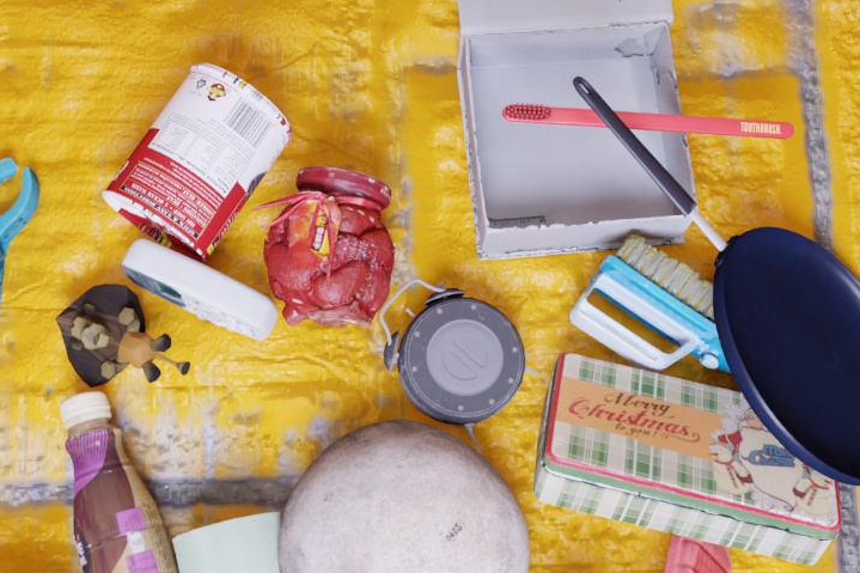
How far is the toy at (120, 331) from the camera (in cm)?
77.4
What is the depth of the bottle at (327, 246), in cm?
78.1
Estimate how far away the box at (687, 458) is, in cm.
76.2
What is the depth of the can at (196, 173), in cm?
79.5
